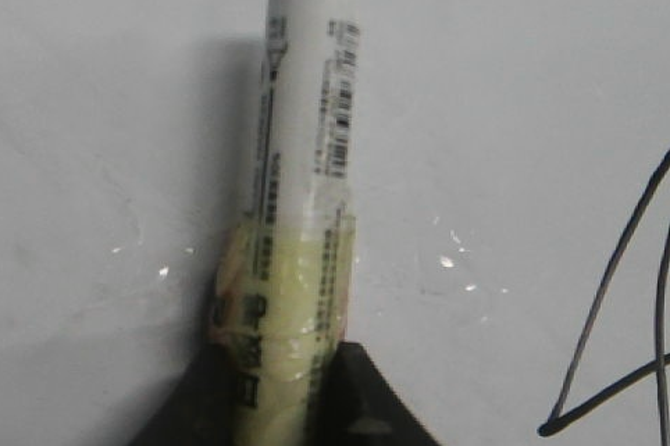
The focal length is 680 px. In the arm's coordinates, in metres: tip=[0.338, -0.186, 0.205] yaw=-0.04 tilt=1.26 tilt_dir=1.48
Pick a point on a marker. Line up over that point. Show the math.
Marker: at (309, 103)
Going straight down, the gripper lands at: (279, 395)
Offset right in the image ~ -0.006 m (measured parallel to the ground, though from here the point appears right of the landing spot)
Offset up in the image ~ 0.017 m
Image right, in the arm's axes = (cos(yaw), sin(yaw)) = (cos(-0.04), sin(-0.04)) = (0.999, -0.040)
Image up, in the arm's axes = (-sin(yaw), cos(yaw)) = (0.040, 0.999)
Move = offset right * image right + offset up * image up = -0.006 * (0.999, -0.040) + 0.017 * (0.040, 0.999) = (-0.005, 0.017) m
Target = tip + move = (0.338, -0.186) + (-0.005, 0.017) = (0.333, -0.169) m
Distance to move = sqrt((-0.005)**2 + 0.017**2) = 0.018 m
Lined up before moving (within 0.02 m)? 0.018 < 0.02, so yes
